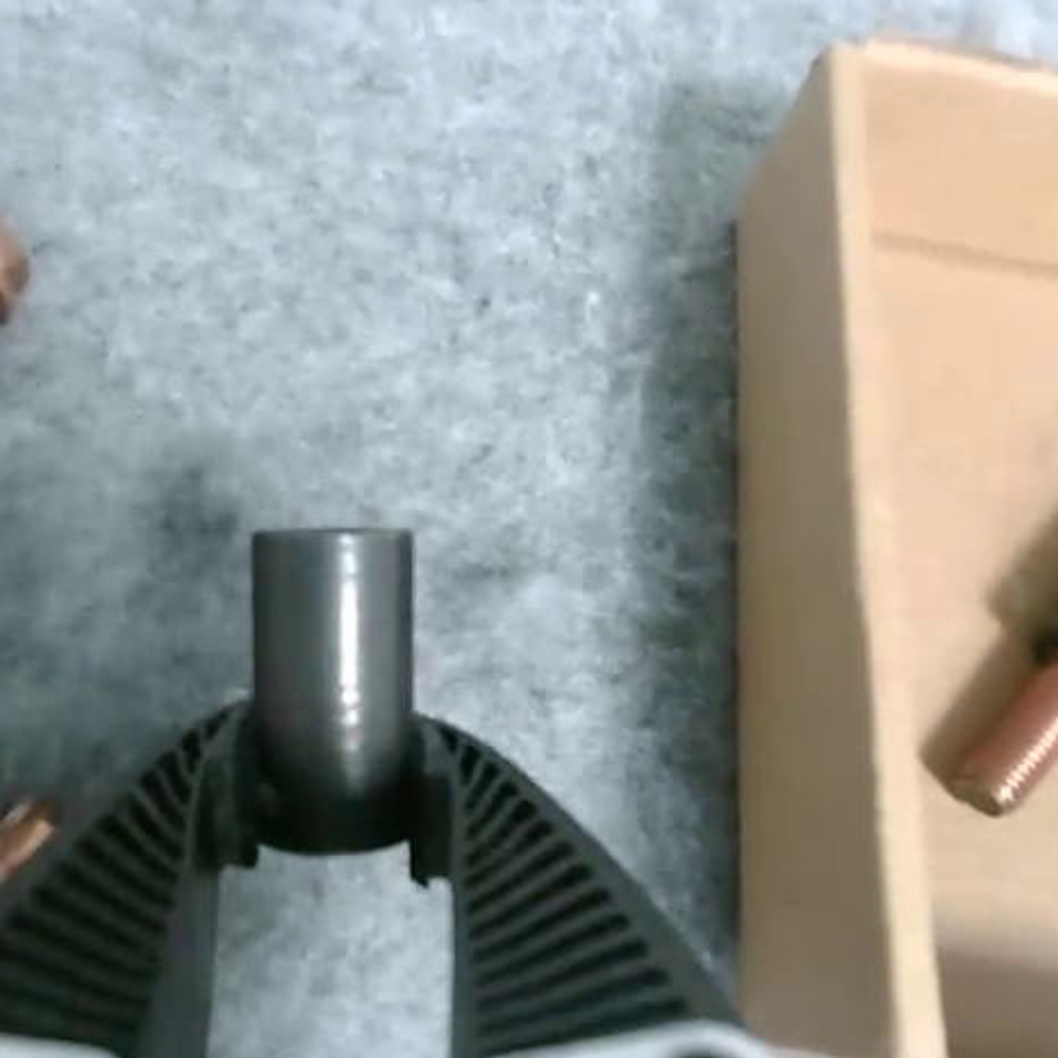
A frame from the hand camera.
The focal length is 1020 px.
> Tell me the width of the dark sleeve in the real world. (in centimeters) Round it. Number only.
2
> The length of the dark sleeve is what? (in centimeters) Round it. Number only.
4
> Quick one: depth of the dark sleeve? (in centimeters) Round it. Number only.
12
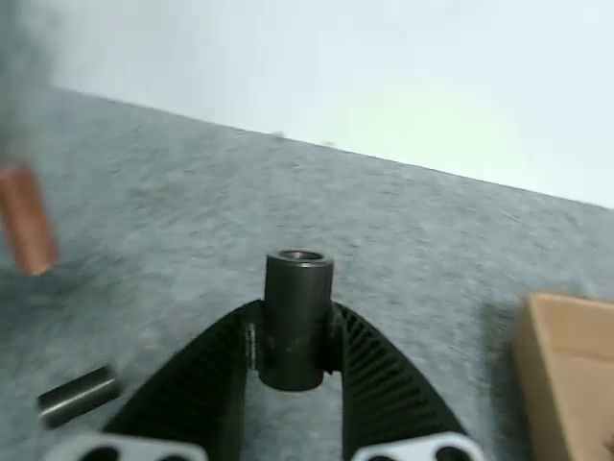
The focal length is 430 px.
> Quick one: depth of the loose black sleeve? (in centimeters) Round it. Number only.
21
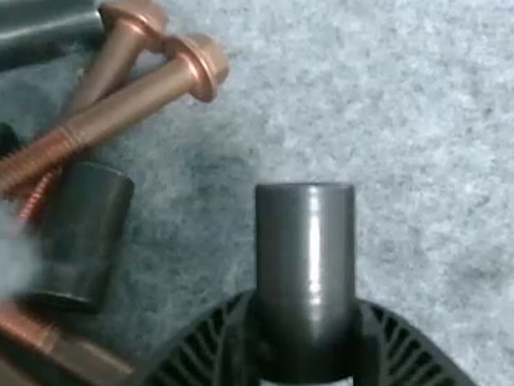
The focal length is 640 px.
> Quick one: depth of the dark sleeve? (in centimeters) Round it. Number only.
11
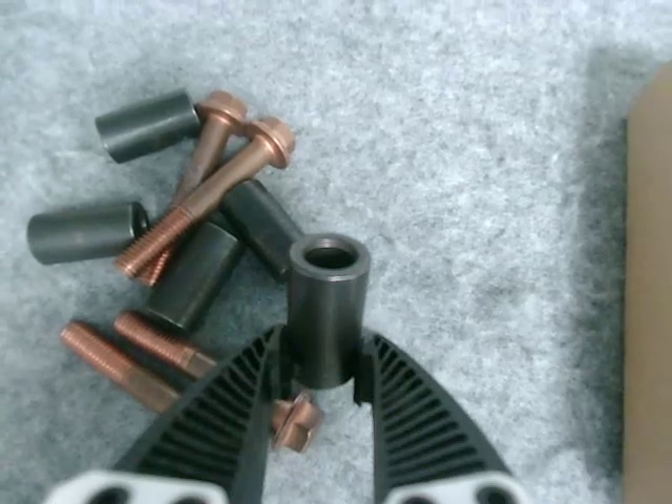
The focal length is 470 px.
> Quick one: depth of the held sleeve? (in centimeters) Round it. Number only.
11
